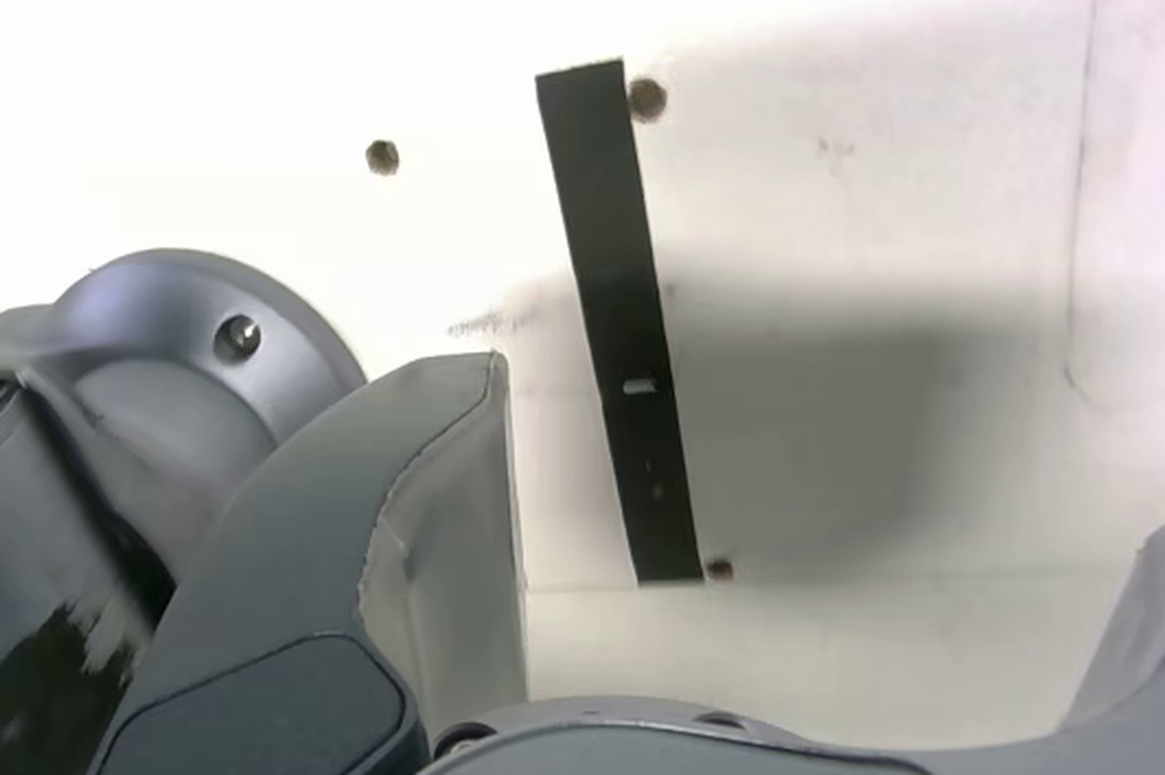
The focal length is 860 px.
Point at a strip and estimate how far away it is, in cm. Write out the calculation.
Pixel: (620, 325)
Edges: (587, 334), (664, 318)
Apparent size = √((664 - 587)² + (334 - 318)²) = 79 px
True size ≈ 2.0 cm
Depth = focal length · true size / apparent size = 860 · 2.0 / 79 = 21.8 cm
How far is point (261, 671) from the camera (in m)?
0.07
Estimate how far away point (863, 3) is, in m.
0.17
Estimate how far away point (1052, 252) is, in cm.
19.0
